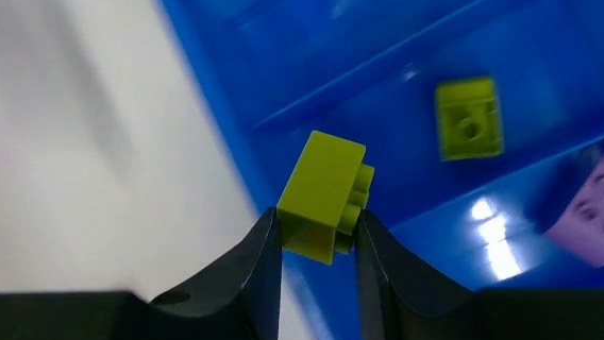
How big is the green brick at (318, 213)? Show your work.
Actual span ≈ 4.2 cm
Edges: (304, 255), (344, 139)
Apparent span = √((344 − 304)² + (255 − 139)²) = 123 px
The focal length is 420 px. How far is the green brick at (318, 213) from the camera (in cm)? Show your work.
Distance = focal length × actual span ÷ apparent span = 420 × 4.2 ÷ 123 = 14.3 cm
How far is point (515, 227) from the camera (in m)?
0.251
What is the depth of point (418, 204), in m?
0.249
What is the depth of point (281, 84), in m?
0.286
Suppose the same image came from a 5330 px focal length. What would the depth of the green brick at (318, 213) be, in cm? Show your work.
Distance = focal length × actual span ÷ apparent span = 5330 × 4.2 ÷ 123 = 182.0 cm
